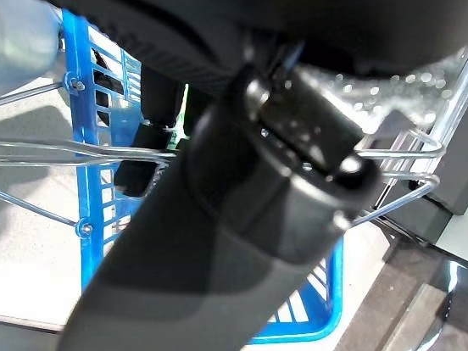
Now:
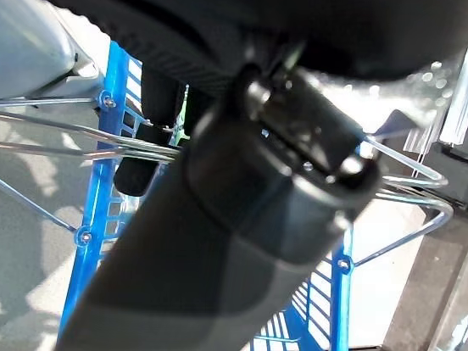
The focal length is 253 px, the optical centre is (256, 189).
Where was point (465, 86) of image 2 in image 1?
[441, 130]
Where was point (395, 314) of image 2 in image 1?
[344, 334]
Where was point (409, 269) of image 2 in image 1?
[364, 293]
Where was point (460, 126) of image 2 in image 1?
[429, 166]
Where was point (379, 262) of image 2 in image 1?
hidden
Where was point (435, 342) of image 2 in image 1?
out of view
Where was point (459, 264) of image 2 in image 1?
[411, 298]
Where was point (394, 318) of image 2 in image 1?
[342, 338]
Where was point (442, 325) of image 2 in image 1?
out of view
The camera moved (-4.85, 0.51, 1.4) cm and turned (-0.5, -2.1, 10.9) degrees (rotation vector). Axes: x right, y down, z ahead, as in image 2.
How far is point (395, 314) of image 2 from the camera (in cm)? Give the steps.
Match in image 1: (344, 334)
Lens distortion: small
Corrected for the turn = (344, 334) rotated by (0.5, 2.1, -10.9) degrees = (380, 313)
Disparity in x = 380 − 395 = -15 px
Pixels from centre = 380 − 256 = 124 px
Depth = (focal length × move right − pixels from centre × move ahead) ÷ disparity = (253 × (-4.85) − 124 × 1.4) ÷ (-15) = (-1227.05 − 173.6) ÷ (-15) = -1400.65 ÷ (-15) = 93.4 cm
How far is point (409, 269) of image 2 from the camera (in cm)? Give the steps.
Match in image 1: (364, 293)
Lens distortion: small
Corrected for the turn = (364, 293) rotated by (0.5, 2.1, -10.9) degrees = (393, 269)
Disparity in x = 393 − 409 = -16 px
Pixels from centre = 393 − 256 = 137 px
Depth = (focal length × move right − pixels from centre × move ahead) ÷ disparity = (253 × (-4.85) − 137 × 1.4) ÷ (-16) = (-1227.05 − 191.8) ÷ (-16) = -1418.85 ÷ (-16) = 88.7 cm
